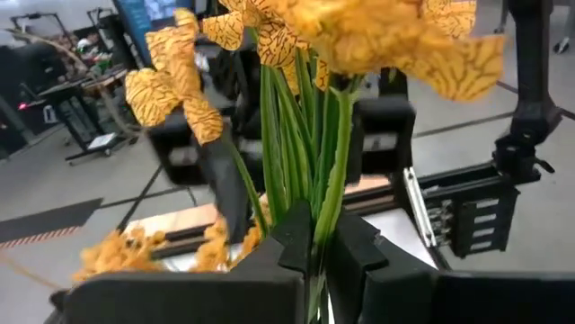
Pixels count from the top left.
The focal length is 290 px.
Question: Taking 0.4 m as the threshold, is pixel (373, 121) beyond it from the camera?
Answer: nope

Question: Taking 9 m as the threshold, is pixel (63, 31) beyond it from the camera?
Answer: nope

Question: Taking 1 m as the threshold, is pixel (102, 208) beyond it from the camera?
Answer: yep

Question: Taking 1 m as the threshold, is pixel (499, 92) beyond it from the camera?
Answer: yep

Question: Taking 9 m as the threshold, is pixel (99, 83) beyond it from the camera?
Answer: nope

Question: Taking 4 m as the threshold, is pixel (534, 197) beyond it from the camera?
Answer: nope

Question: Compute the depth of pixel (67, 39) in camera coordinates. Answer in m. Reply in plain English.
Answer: Looking through the camera, pixel (67, 39) is about 4.10 m away.

